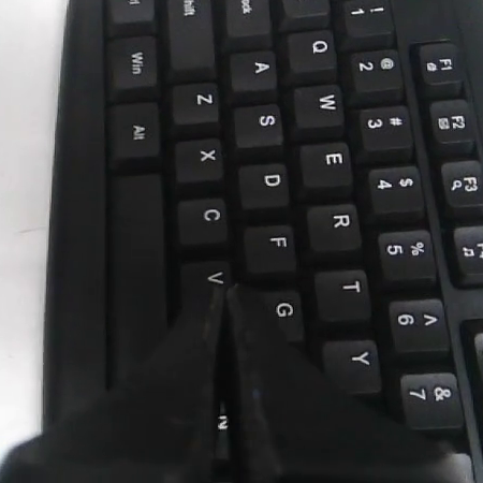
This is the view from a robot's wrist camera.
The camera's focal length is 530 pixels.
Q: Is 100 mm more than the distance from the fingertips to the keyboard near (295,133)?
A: Yes
